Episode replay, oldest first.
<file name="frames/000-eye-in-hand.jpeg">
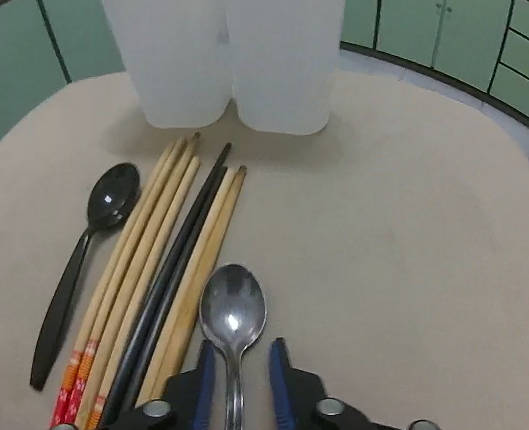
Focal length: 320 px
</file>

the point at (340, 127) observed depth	0.22 metres
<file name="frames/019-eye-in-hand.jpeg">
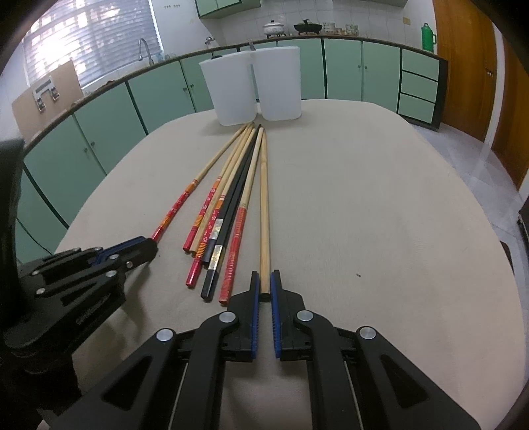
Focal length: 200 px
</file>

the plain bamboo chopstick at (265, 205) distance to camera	0.16 metres
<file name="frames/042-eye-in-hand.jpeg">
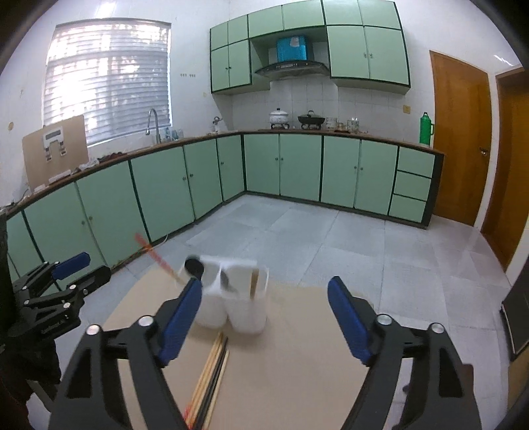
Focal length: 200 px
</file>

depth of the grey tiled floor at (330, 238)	1.53 metres
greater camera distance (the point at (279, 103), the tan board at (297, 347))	the point at (279, 103)
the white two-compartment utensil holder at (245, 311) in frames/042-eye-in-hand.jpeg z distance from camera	0.29 metres
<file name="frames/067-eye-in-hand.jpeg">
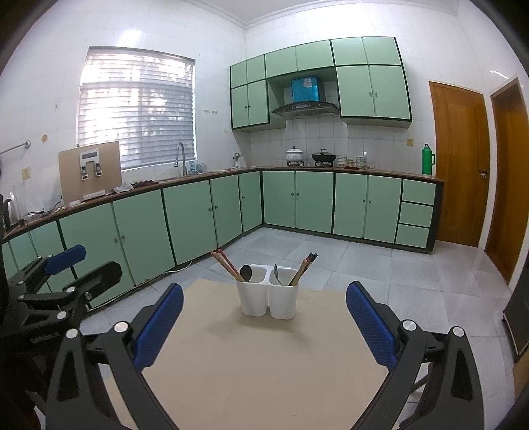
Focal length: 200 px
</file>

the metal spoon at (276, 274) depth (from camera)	0.47 metres
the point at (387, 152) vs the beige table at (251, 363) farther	the point at (387, 152)
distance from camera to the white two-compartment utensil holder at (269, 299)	0.47 metres
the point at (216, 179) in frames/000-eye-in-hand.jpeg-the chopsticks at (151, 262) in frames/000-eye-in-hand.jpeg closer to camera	the chopsticks at (151, 262) in frames/000-eye-in-hand.jpeg
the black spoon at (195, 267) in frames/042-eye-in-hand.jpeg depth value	0.33 metres
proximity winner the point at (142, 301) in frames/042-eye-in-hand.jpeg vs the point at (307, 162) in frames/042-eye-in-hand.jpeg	the point at (142, 301) in frames/042-eye-in-hand.jpeg
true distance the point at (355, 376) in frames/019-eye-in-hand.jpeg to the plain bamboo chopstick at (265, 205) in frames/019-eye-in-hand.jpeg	0.13 metres
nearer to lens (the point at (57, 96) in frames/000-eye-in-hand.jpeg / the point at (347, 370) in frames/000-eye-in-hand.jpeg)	the point at (347, 370) in frames/000-eye-in-hand.jpeg
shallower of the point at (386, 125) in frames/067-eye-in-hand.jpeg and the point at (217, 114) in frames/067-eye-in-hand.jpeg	the point at (386, 125) in frames/067-eye-in-hand.jpeg
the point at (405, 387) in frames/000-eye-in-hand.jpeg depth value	0.11 metres
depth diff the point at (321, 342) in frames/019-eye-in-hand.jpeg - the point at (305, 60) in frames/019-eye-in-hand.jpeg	-1.38 metres
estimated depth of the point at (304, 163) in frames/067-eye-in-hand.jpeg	2.64 metres
